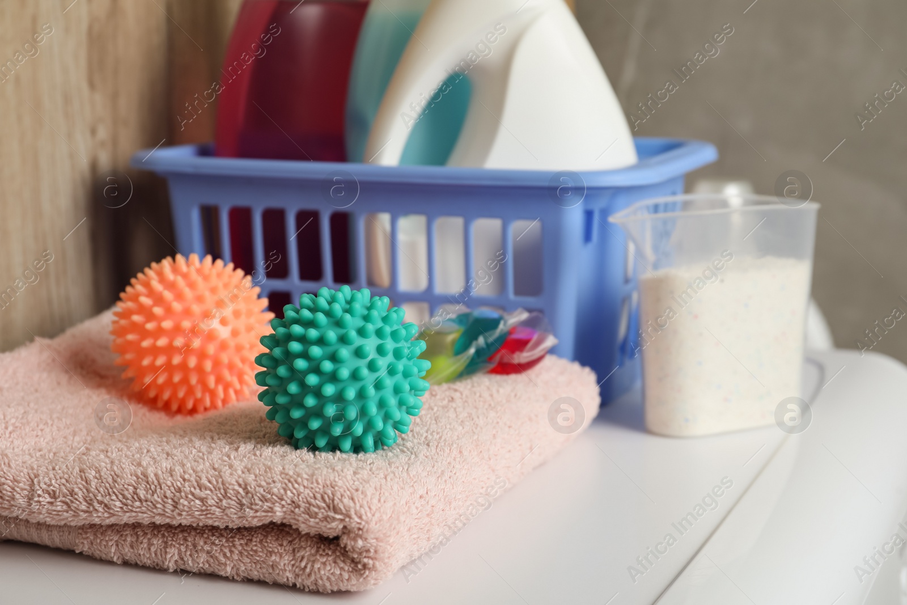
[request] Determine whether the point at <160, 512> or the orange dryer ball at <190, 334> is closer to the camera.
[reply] The point at <160, 512>.
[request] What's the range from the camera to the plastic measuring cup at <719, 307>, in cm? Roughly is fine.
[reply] About 55 centimetres.
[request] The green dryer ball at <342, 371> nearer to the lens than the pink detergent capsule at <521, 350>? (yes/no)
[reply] Yes.
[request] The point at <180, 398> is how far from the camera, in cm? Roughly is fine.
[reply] About 52 centimetres.
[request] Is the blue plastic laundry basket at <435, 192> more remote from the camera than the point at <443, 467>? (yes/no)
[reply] Yes.
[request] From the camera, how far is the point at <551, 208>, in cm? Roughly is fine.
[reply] About 55 centimetres.
